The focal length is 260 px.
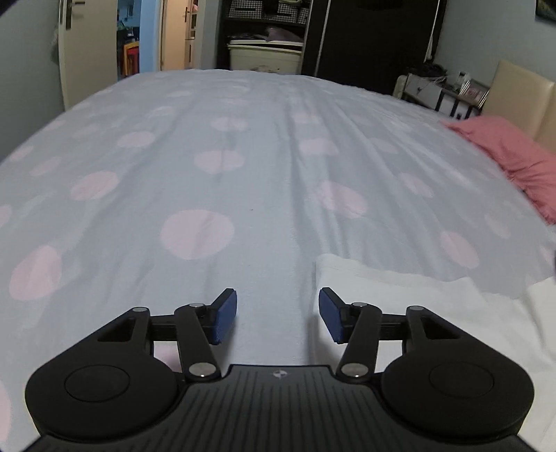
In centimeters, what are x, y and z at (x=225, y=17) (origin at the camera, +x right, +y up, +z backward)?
(-43.7, 172.0, -151.4)

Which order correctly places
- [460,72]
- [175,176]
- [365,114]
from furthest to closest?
1. [460,72]
2. [365,114]
3. [175,176]

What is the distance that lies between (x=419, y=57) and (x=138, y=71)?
3.318 meters

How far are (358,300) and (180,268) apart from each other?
154 mm

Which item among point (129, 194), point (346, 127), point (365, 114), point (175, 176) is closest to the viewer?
point (129, 194)

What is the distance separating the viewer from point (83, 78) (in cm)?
114.6

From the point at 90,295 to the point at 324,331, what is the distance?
193 millimetres

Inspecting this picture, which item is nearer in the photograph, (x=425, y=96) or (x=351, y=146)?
(x=351, y=146)

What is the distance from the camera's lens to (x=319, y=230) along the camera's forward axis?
26.7 centimetres

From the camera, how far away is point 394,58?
161.9 centimetres

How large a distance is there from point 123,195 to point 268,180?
183 millimetres

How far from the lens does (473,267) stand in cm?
26.2

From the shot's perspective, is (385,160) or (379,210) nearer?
(379,210)

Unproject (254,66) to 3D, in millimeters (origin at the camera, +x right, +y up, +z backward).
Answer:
(-204, 1371, -1836)

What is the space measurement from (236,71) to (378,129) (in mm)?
686

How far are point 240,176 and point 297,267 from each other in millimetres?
153

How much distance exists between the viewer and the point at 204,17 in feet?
4.543

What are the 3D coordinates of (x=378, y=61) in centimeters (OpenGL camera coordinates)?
(80.4, 137.6, -164.7)

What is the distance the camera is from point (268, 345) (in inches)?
6.71

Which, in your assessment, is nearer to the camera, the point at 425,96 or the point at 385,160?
the point at 385,160

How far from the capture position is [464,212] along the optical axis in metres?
0.361

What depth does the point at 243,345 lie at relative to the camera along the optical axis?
168mm

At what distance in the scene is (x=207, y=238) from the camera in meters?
0.238
